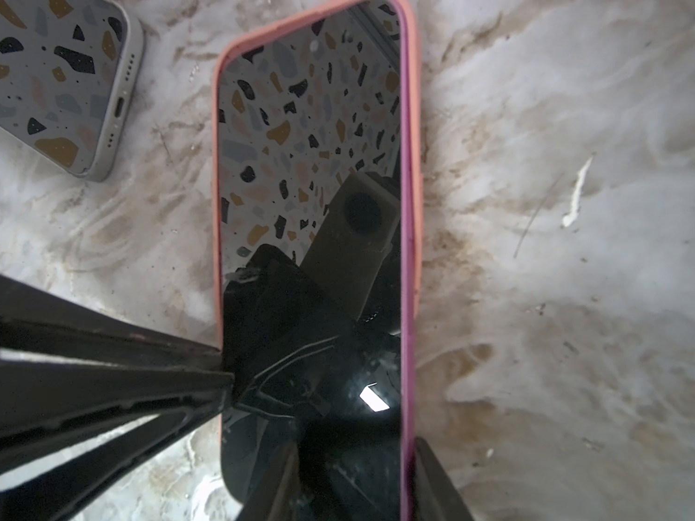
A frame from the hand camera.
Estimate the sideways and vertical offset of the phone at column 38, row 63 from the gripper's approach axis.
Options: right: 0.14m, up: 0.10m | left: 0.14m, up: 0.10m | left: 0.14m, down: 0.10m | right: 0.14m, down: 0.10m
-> left: 0.14m, up: 0.10m
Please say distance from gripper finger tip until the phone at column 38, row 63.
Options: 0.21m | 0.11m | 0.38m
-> 0.21m
